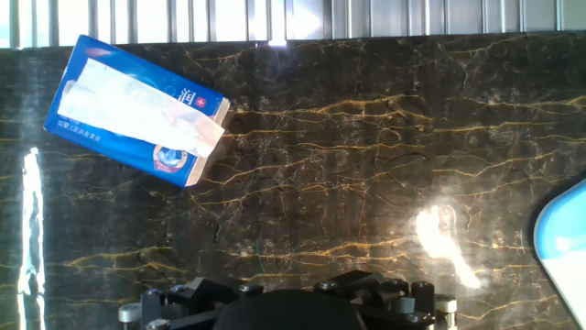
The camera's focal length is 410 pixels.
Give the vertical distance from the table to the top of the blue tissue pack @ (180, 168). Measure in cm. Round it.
5 cm
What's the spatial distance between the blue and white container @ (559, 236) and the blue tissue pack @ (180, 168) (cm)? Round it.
37 cm
